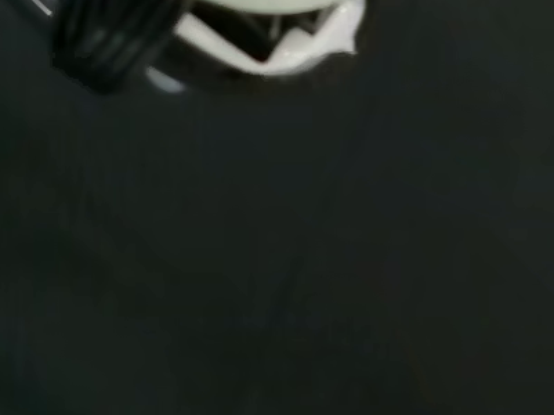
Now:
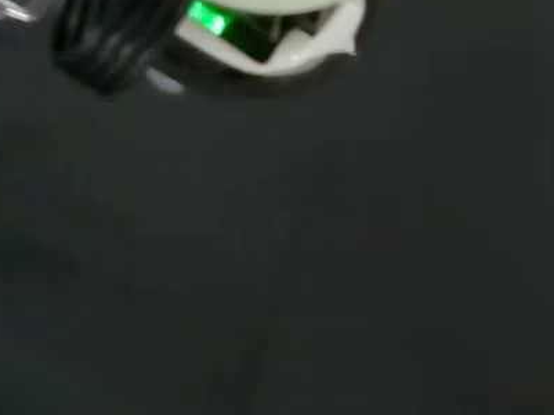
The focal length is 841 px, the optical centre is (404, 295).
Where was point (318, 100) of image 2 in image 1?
[333, 148]
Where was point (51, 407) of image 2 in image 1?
[66, 397]
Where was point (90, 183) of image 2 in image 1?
[128, 194]
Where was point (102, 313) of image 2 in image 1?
[122, 316]
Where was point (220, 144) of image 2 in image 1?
[244, 175]
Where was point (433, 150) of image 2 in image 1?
[422, 209]
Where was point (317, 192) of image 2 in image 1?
[319, 233]
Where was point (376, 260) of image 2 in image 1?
[359, 304]
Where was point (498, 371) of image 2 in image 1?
out of view
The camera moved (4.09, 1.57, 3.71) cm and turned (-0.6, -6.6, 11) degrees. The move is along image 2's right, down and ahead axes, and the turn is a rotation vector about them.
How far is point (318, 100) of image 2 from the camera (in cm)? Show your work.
Match in image 1: (333, 148)
Lens distortion: small
With the camera's turn undone = (333, 148) rotated by (0.6, 6.6, -11) degrees = (402, 147)
Parallax in x = 402 - 318 = 84 px
Pixels from centre = 402 - 404 = -2 px
Depth = (focal length * move right - pixels from centre * move ahead) / parallax = (841 * 4.09 - (-2) * 3.71) / 84 = (3439.69 - (-7.42)) / 84 = 3447.11 / 84 = 41.0 cm
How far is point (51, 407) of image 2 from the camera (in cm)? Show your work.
Match in image 1: (66, 397)
Lens distortion: small
With the camera's turn undone = (66, 397) rotated by (0.6, 6.6, -11) degrees = (197, 436)
Parallax in x = 197 - 51 = 146 px
Pixels from centre = 197 - 404 = -207 px
Depth = (focal length * move right - pixels from centre * move ahead) / parallax = (841 * 4.09 - (-207) * 3.71) / 146 = (3439.69 - (-767.97)) / 146 = 4207.66 / 146 = 28.8 cm
